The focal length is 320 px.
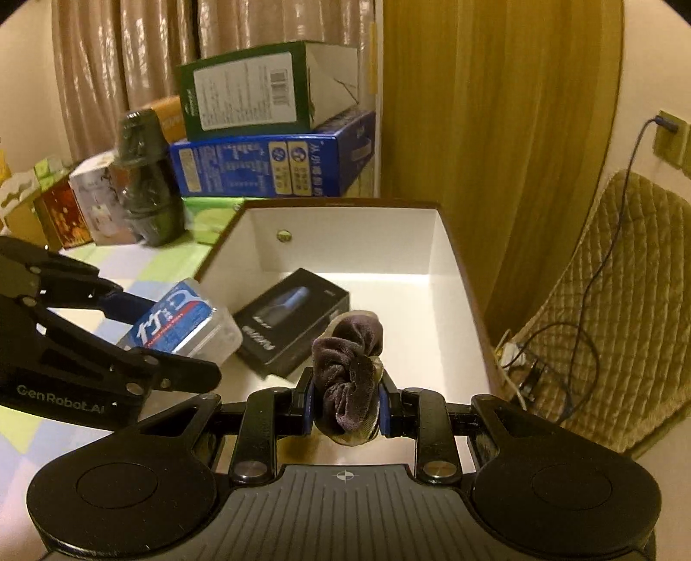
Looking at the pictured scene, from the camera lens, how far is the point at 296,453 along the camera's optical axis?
9.42 inches

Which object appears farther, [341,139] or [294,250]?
[294,250]

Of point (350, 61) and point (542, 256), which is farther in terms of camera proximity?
point (542, 256)

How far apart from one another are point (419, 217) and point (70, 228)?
0.741m

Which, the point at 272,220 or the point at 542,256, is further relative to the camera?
the point at 542,256

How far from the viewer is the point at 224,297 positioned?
34.4 centimetres

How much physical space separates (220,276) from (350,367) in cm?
25.0

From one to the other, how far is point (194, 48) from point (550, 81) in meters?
1.438

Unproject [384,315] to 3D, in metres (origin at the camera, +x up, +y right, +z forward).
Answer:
(-0.020, 0.050, 0.398)

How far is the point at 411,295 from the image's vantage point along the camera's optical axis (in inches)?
16.57

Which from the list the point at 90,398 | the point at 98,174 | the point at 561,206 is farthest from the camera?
the point at 561,206

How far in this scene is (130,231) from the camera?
54.1cm

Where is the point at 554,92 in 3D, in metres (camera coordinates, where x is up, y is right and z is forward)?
(0.399, 0.406, 0.430)

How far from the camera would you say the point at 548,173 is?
0.547 meters

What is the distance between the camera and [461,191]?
60.6 cm

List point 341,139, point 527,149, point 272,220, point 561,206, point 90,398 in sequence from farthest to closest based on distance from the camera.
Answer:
point 561,206 > point 527,149 > point 272,220 > point 341,139 > point 90,398

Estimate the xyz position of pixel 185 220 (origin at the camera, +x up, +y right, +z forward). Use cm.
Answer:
(13.7, -27.5, 50.4)

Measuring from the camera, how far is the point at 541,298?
77.4 centimetres

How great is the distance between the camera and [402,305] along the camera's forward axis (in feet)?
1.342

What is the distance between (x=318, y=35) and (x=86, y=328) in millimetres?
1293

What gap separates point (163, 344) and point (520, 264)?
30.53 inches

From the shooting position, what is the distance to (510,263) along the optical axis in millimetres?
711

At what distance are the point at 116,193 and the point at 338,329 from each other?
1.929 ft
